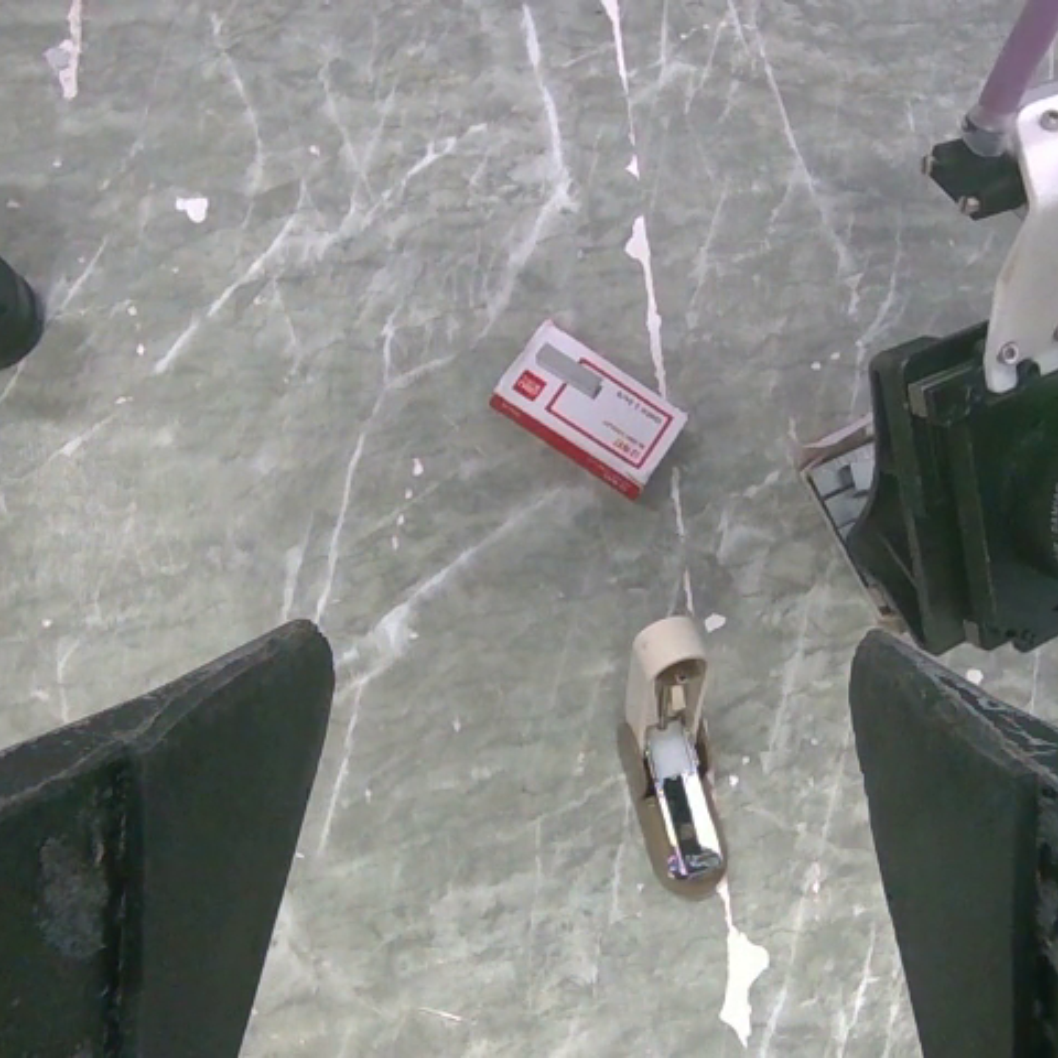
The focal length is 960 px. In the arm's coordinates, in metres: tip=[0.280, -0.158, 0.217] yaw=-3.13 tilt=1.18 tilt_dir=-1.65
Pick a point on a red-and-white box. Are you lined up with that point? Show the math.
Red-and-white box: at (567, 395)
Where the gripper would land, going straight down: (483, 741)
Offset right in the picture ≈ 0.025 m
Offset up in the picture ≈ 0.130 m
Picture right, in the arm's axes = (cos(yaw), sin(yaw)) = (cos(-3.13), sin(-3.13)) = (-1.000, -0.012)
Picture up, in the arm's axes = (-sin(yaw), cos(yaw)) = (0.012, -1.000)
Move = offset right × picture right + offset up × picture up = 0.025 × (-1.000, -0.012) + 0.130 × (0.012, -1.000) = (-0.023, -0.130) m
New position = tip + move = (0.280, -0.158) + (-0.023, -0.130) = (0.257, -0.288) m
Distance to move = √((-0.023)² + (-0.130)²) = 0.132 m
Lined up (within 0.02 m)? 0.132 ≥ 0.02, so no
